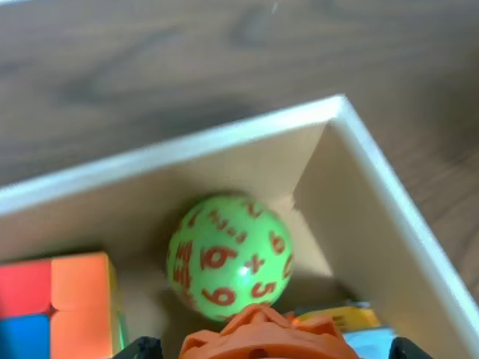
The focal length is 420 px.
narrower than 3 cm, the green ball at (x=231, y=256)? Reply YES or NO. NO
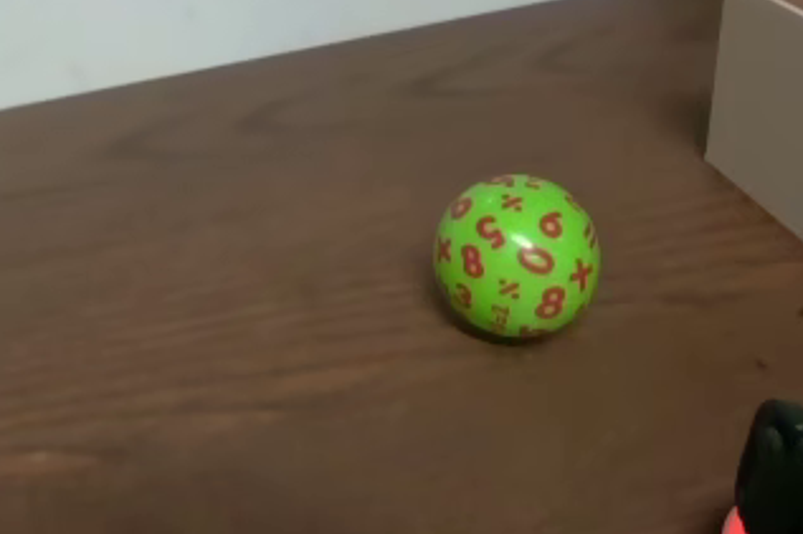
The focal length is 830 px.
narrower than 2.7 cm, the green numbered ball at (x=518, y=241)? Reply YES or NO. NO
